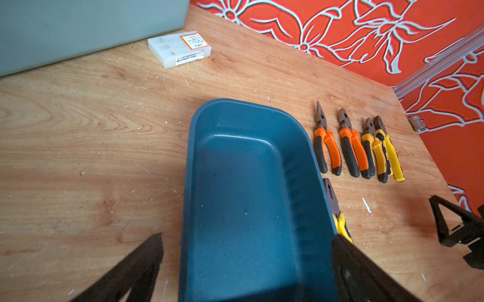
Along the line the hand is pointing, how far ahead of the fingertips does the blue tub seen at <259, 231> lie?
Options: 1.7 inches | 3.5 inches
3.5 inches
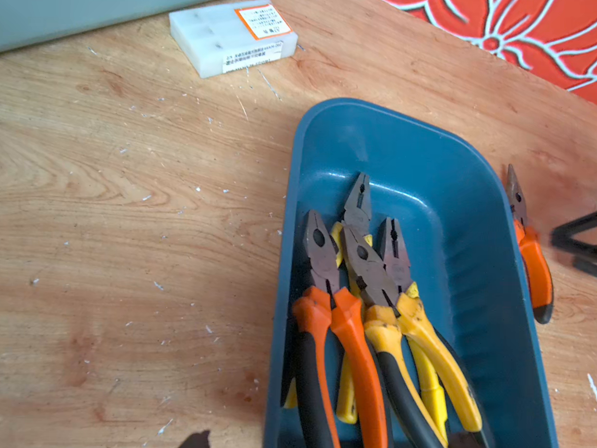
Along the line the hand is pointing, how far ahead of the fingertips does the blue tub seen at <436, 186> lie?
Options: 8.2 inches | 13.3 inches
8.2 inches
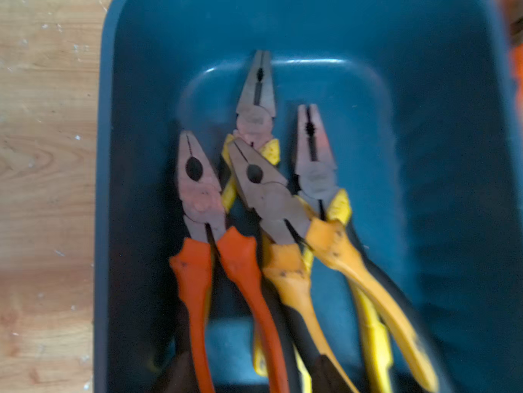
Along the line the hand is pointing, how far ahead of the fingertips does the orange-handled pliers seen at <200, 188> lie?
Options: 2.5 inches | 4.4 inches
2.5 inches
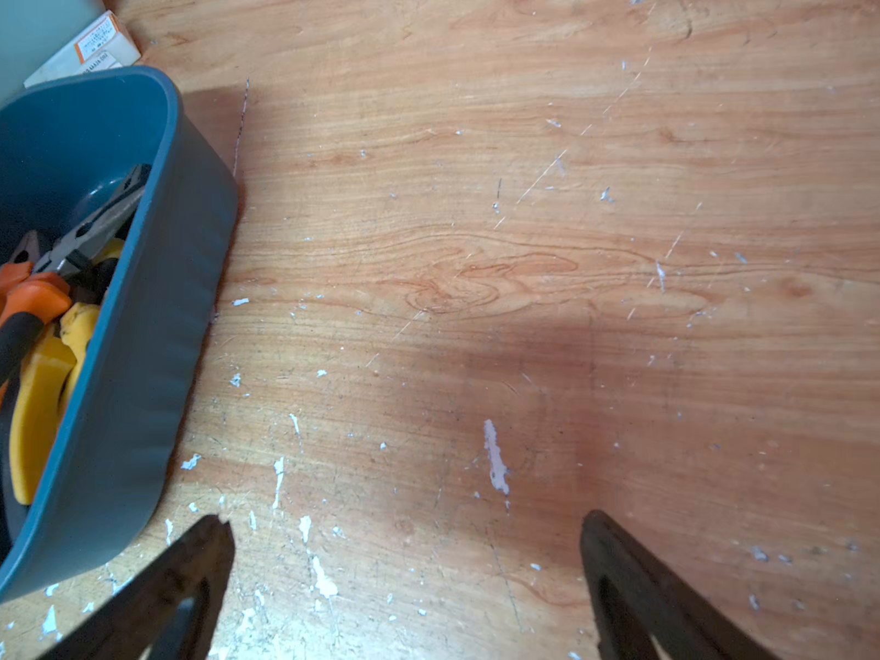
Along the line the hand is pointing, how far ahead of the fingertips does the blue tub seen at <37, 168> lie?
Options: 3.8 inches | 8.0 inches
8.0 inches
